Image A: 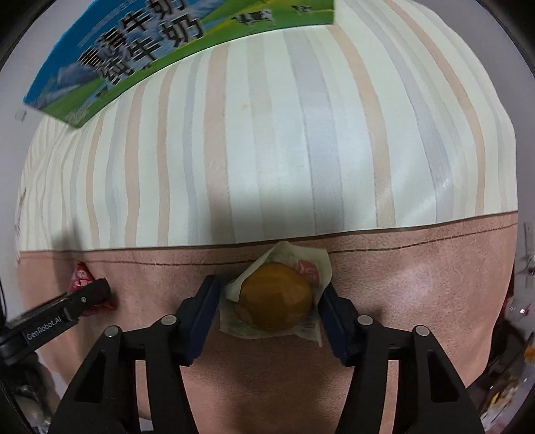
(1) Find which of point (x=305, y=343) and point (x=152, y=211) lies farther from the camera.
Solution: In this photo, of point (x=305, y=343) and point (x=152, y=211), the more distant one is point (x=152, y=211).
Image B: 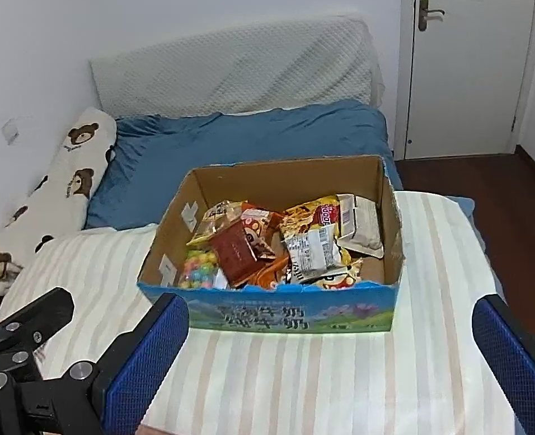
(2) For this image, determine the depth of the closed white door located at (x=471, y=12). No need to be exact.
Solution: From the viewpoint of this photo, the closed white door located at (x=471, y=12) is 139 cm away.
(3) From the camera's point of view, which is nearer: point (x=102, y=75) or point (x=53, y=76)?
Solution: In this photo, of point (x=102, y=75) and point (x=53, y=76), the one closer to the camera is point (x=53, y=76).
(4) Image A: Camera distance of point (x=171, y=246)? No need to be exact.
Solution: Point (x=171, y=246) is at a depth of 16 cm.
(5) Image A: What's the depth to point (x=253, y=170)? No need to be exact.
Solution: Along the camera's viewing axis, point (x=253, y=170) is 14 cm out.
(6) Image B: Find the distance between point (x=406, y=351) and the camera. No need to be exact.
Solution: The depth at point (x=406, y=351) is 44 cm.
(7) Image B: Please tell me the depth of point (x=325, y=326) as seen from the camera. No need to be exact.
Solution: The z-distance from the camera to point (x=325, y=326) is 45 cm.
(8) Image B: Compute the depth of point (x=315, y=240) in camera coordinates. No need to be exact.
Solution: The z-distance from the camera to point (x=315, y=240) is 51 cm.
